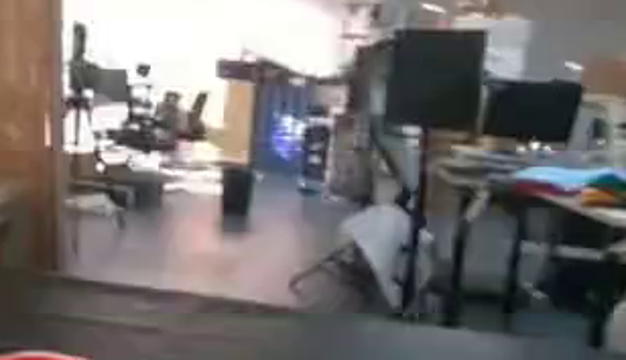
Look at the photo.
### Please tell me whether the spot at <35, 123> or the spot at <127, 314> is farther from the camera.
The spot at <35, 123> is farther.

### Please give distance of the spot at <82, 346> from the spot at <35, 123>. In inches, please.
My estimate is 39.5 inches.

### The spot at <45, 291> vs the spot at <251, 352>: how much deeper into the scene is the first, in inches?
The spot at <45, 291> sits 3.9 inches further back.

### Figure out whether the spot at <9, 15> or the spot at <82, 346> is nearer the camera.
It looks like the spot at <82, 346> is nearer.

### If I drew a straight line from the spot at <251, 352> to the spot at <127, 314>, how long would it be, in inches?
Roughly 5.6 inches in a straight line.

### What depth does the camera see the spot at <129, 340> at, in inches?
Close to 22.0 inches.

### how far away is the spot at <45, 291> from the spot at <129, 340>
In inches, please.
Close to 6.2 inches.

